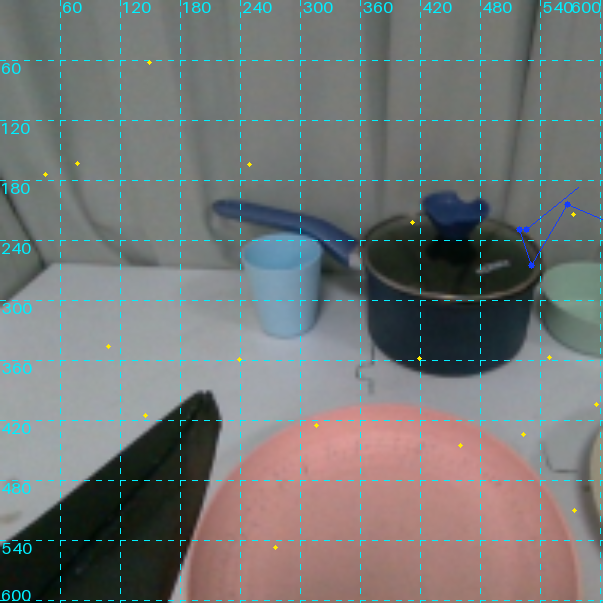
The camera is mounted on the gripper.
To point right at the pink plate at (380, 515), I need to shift 1 cm to the left and 26 cm down.
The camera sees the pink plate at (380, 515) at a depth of 37 cm.
